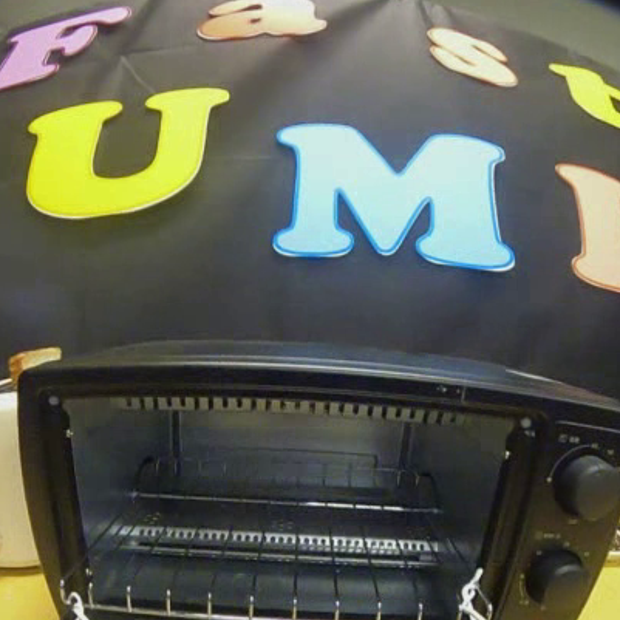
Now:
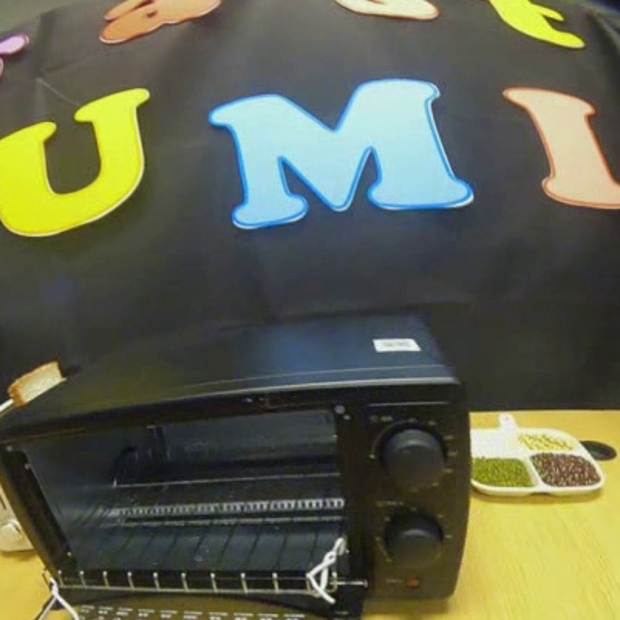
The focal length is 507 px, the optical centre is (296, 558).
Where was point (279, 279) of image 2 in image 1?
[304, 313]
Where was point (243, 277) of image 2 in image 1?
[267, 304]
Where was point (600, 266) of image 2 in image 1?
[608, 348]
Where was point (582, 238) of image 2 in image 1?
[599, 318]
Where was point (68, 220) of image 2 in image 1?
[100, 206]
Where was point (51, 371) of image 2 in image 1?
[55, 354]
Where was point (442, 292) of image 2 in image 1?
[463, 354]
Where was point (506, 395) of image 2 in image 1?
hidden
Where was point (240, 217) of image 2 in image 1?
[281, 241]
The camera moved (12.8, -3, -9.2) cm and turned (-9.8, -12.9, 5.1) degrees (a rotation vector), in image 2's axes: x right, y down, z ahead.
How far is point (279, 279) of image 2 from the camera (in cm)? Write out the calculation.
In image 1: (304, 313)
Lens distortion: too large to triangulate
Estimated depth ≈ 60.8 cm
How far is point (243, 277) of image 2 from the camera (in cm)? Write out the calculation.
In image 1: (267, 304)
Lens distortion: too large to triangulate
Estimated depth ≈ 60.8 cm
